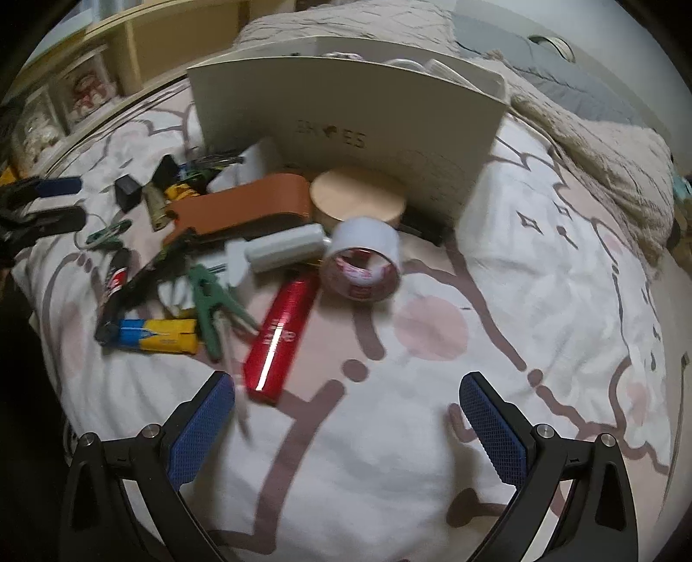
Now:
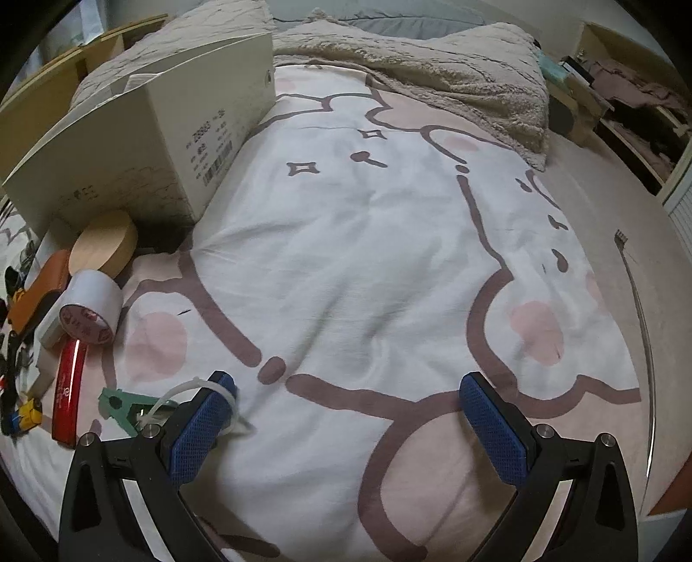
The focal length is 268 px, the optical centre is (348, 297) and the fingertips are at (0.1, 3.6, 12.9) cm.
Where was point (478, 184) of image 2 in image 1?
[622, 286]
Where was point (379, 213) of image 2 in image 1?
[574, 285]
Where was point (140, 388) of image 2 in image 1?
[415, 363]
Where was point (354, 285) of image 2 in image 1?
[572, 335]
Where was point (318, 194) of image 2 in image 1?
[545, 253]
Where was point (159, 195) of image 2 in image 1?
[441, 189]
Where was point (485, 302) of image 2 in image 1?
[619, 373]
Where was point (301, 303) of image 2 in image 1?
[547, 337]
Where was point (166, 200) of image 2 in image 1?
[444, 197]
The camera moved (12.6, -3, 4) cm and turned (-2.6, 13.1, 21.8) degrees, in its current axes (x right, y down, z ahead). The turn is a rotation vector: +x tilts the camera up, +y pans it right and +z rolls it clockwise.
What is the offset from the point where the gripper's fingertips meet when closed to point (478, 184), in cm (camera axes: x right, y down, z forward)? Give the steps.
In image 1: (622, 286)
Lens distortion: too large to triangulate
Estimated depth ≈ 21.0 cm
Right of the camera ≈ 11.9 cm
Down from the camera ≈ -10.4 cm
Offset = (right, down, depth) - fingertips = (11.9, -10.4, 21.0) - (0.1, 3.6, 12.9) = (11.8, -14.0, 8.1) cm
Between the fingers? no
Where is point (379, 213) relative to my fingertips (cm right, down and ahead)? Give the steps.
In image 1: (574, 285)
Lens distortion: too large to triangulate
Estimated depth ≈ 17.9 cm
Right of the camera ≈ 2.1 cm
Down from the camera ≈ -5.9 cm
Offset = (right, down, depth) - fingertips = (2.1, -5.9, 17.9) - (0.1, 3.6, 12.9) = (2.0, -9.5, 5.0) cm
Between the fingers? no
